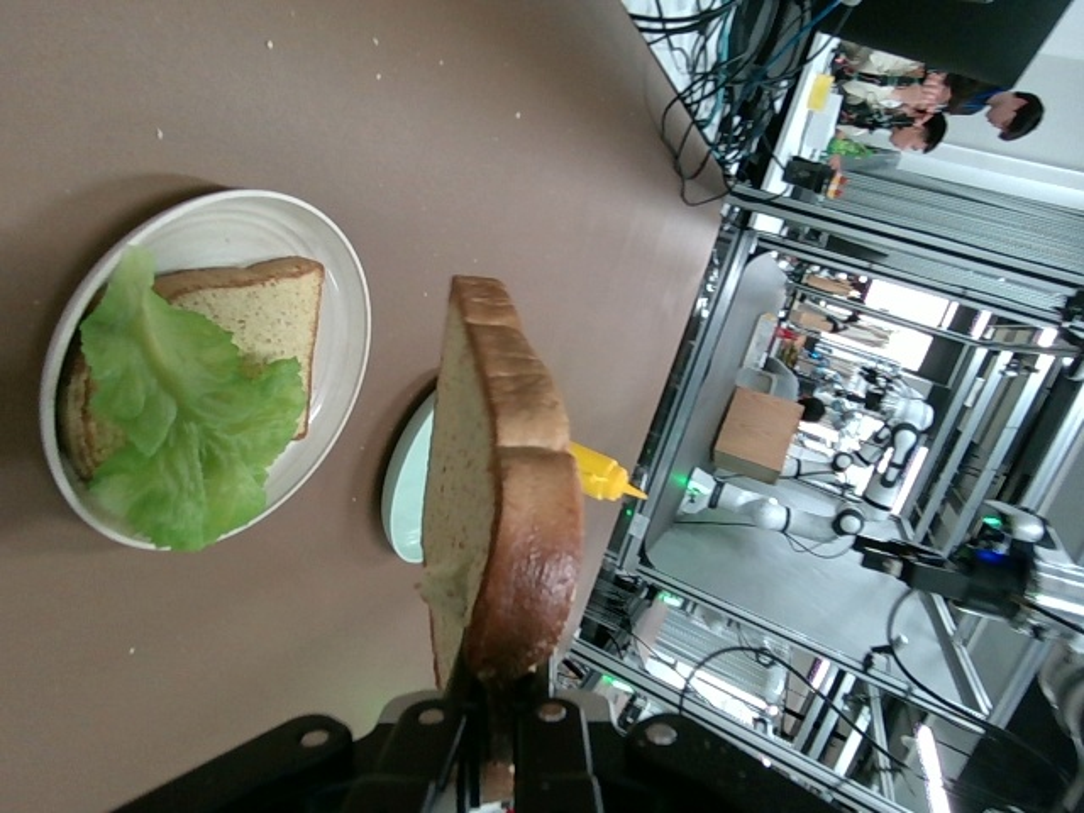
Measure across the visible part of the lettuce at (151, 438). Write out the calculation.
Real size ~ 9.7 cm
Opposite edges: (102, 507), (228, 334)
Size in the image = sqrt((228 - 102)**2 + (507 - 334)**2) = 214 px
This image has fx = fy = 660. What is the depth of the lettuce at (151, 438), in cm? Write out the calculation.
Distance from the camera = focal length * real size / size in the image = 660 * 9.7 / 214 = 29.9 cm
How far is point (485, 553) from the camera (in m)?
0.13
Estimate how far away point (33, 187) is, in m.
0.26
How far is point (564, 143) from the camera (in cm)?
65.5
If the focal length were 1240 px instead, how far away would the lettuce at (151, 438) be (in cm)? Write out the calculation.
Distance from the camera = focal length * real size / size in the image = 1240 * 9.7 / 214 = 56.2 cm
